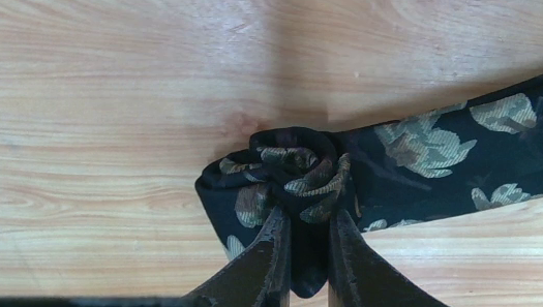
what's the gap in depth from the spot at column 225, row 274 to the spot at column 34, row 182
=> about 9.3 centimetres
Who's closer to the camera, the spot at column 218, row 5 or the spot at column 23, row 271?
=> the spot at column 218, row 5
Report the depth value at the spot at column 529, row 173.
=> about 15.0 centimetres
Could you estimate how far the spot at column 174, row 98 is from the camera?
=> about 16.1 centimetres
How far back from the lens is the spot at column 134, row 134?
=> about 16.9 centimetres
